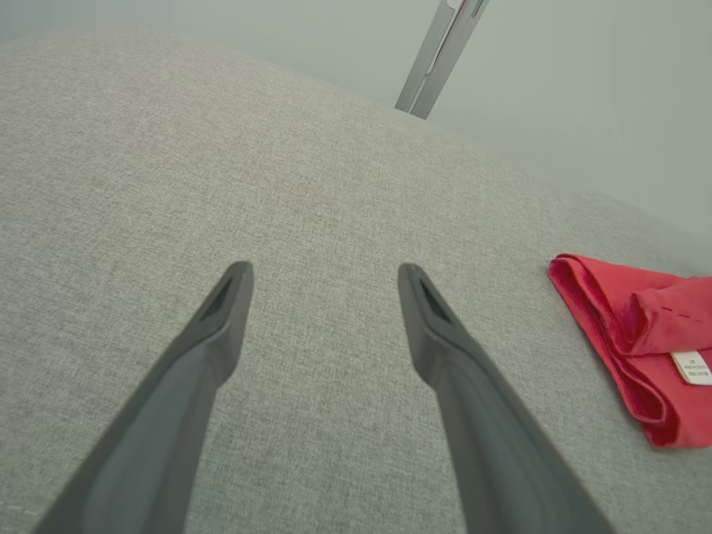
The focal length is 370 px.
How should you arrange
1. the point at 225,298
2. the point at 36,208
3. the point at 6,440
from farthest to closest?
1. the point at 36,208
2. the point at 6,440
3. the point at 225,298

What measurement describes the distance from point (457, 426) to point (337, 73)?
2.587 ft

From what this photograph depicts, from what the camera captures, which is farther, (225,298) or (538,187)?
(538,187)

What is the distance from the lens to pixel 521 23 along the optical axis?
2.185 ft

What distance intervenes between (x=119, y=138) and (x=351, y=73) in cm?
61.6

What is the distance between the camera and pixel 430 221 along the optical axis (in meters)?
0.279

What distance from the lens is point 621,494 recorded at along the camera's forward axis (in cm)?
19.8

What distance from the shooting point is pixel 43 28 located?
65.5 centimetres

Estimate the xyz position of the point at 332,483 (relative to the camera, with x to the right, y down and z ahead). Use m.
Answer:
(-0.010, 0.091, 0.154)

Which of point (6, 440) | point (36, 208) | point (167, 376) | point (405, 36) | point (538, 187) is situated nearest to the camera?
point (167, 376)

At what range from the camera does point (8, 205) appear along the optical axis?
164 millimetres

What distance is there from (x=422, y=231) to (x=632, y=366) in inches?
5.91

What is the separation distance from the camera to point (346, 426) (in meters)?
0.168

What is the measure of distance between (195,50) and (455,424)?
446 mm

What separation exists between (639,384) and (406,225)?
0.168 meters

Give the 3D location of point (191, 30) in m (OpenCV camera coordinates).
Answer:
(-0.327, -0.476, 0.670)

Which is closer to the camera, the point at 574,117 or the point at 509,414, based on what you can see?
the point at 509,414

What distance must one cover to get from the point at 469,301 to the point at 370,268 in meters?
0.067

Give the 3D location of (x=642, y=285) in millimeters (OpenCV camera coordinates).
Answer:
(206, 13, 280)

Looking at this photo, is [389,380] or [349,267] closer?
[389,380]

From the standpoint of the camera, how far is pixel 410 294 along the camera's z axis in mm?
97

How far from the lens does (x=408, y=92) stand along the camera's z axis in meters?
0.757

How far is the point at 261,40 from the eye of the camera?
2.262 ft
